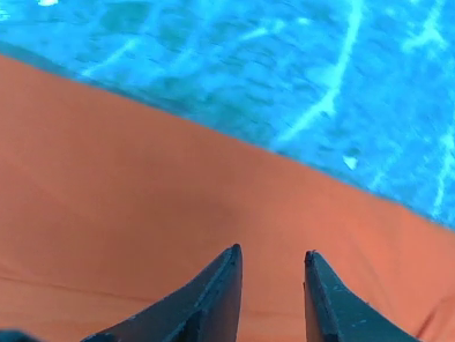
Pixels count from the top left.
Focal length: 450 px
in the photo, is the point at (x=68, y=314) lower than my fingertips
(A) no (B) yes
B
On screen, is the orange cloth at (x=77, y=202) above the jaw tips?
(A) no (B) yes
B
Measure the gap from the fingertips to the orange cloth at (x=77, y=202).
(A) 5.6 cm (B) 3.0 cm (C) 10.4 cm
C
